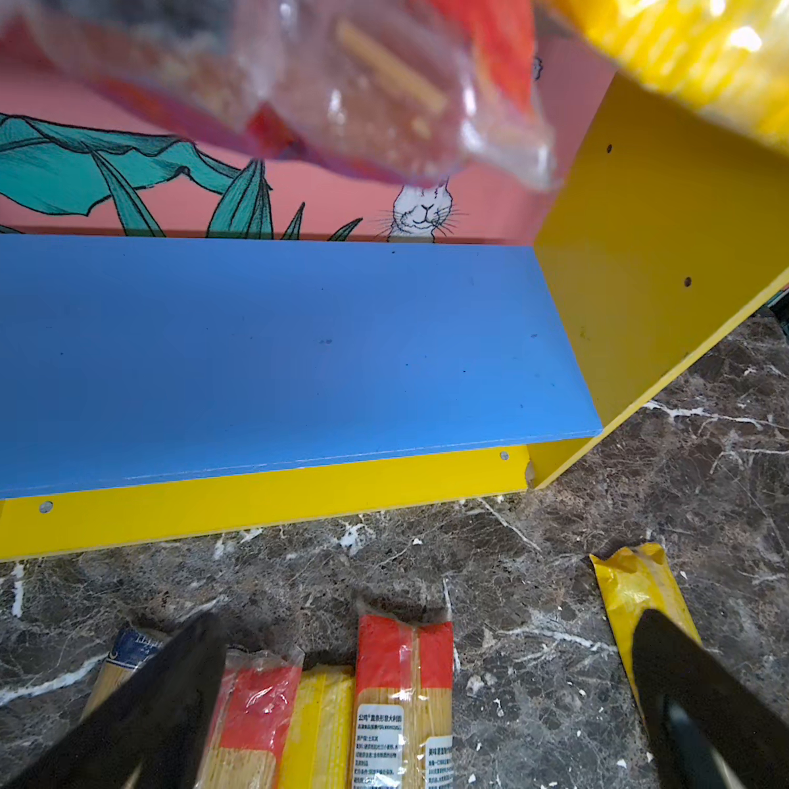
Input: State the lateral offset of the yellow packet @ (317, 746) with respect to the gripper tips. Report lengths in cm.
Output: 8cm to the left or so.
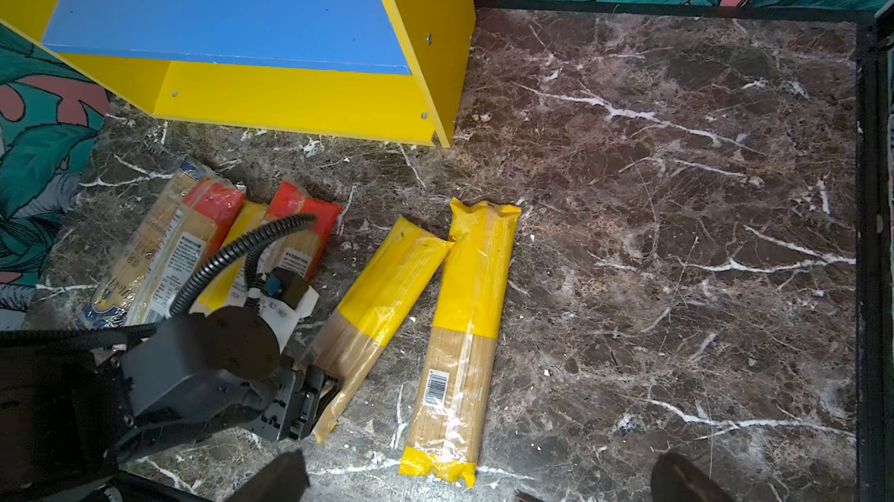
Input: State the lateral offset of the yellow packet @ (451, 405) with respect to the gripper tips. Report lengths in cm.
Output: 3cm to the left or so.
